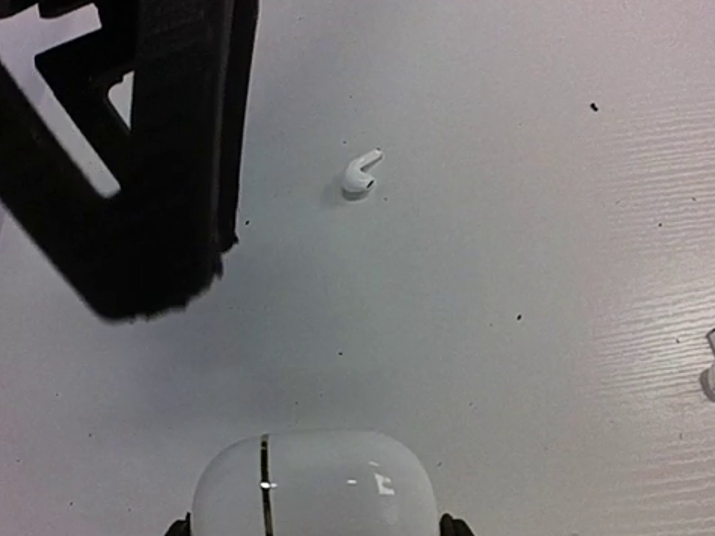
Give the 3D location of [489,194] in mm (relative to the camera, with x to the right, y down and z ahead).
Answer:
(71, -40, 269)

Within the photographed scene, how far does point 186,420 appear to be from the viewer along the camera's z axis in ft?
0.98

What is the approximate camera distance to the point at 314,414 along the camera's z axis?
0.875 feet

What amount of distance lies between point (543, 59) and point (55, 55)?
26.6 centimetres

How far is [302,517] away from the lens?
0.07 m

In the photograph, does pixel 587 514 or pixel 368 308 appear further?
pixel 368 308

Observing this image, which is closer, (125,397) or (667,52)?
(667,52)

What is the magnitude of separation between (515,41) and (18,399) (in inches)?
19.21

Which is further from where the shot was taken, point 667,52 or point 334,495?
point 667,52

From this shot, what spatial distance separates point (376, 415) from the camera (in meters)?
0.25

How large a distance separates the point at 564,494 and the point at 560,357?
0.06 metres

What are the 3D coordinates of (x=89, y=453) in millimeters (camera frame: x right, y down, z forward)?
(-195, 136, 323)

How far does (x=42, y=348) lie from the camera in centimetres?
38.4

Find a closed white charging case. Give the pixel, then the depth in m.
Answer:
(313, 535), 0.074 m

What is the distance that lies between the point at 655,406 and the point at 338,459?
0.614 ft

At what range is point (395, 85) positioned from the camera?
0.32m

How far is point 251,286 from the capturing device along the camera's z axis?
312 millimetres

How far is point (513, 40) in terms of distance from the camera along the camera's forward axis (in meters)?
0.30
